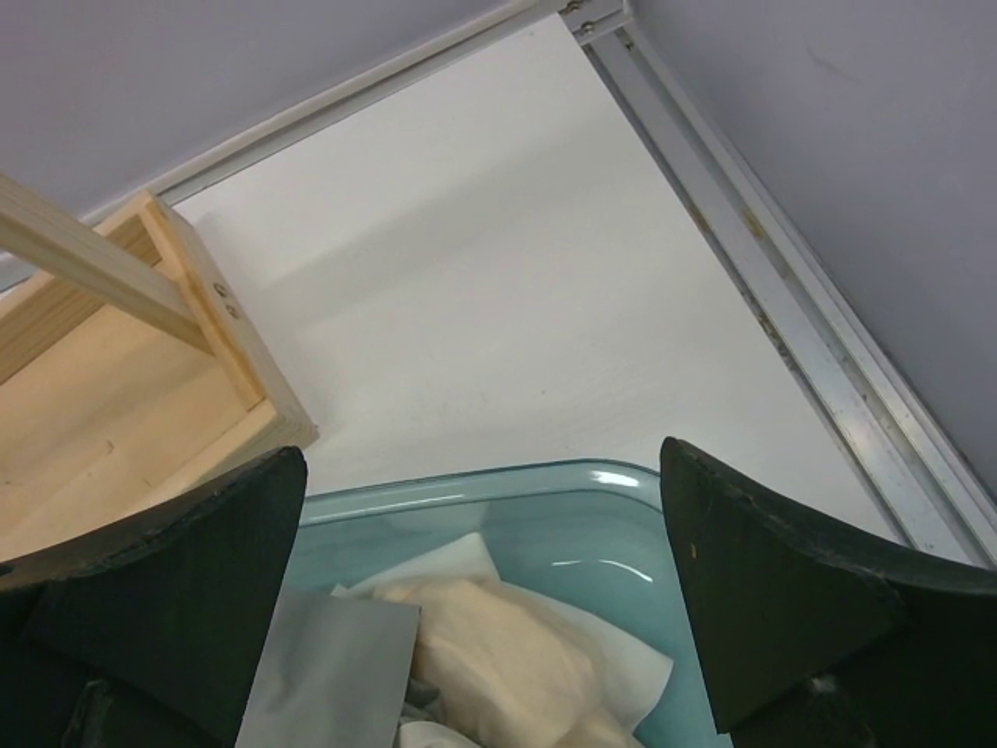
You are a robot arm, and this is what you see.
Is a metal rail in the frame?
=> yes
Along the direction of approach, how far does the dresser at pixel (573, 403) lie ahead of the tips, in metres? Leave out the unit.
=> no dresser in this image
